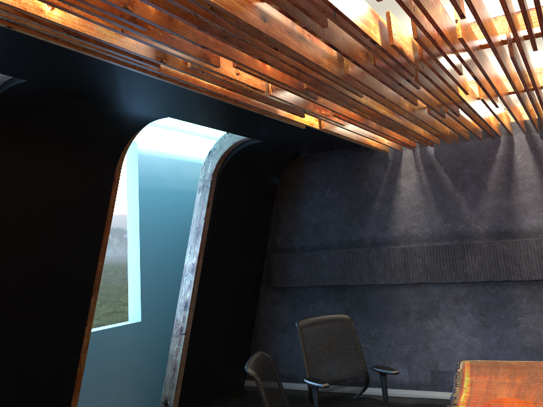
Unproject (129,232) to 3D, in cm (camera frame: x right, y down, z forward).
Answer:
(-183, 37, 751)

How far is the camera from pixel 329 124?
5630 mm

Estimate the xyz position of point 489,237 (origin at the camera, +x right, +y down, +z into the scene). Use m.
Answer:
(2.54, 0.37, 6.98)

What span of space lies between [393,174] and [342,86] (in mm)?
3665

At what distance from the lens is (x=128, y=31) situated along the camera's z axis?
276 centimetres

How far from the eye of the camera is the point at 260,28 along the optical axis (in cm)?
281

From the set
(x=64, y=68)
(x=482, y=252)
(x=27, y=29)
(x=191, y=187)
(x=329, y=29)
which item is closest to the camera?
(x=27, y=29)

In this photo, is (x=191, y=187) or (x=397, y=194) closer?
(x=397, y=194)

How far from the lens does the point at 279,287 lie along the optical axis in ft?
27.0

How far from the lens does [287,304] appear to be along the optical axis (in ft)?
26.8

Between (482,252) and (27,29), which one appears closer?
(27,29)

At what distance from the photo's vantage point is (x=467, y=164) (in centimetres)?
709

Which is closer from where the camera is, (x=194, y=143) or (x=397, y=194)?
(x=397, y=194)

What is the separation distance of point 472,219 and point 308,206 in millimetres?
2127

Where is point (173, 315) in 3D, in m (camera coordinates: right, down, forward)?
(-1.30, 1.47, 7.93)

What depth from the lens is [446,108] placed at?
17.0 feet

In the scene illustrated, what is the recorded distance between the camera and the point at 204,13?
262 cm

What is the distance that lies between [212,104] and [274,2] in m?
2.30

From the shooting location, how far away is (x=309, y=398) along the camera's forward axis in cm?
495

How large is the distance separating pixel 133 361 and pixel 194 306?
102cm

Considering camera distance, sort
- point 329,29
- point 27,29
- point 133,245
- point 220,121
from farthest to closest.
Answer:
1. point 133,245
2. point 220,121
3. point 329,29
4. point 27,29

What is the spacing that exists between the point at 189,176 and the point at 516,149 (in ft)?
14.4

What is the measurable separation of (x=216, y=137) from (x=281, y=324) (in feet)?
9.57
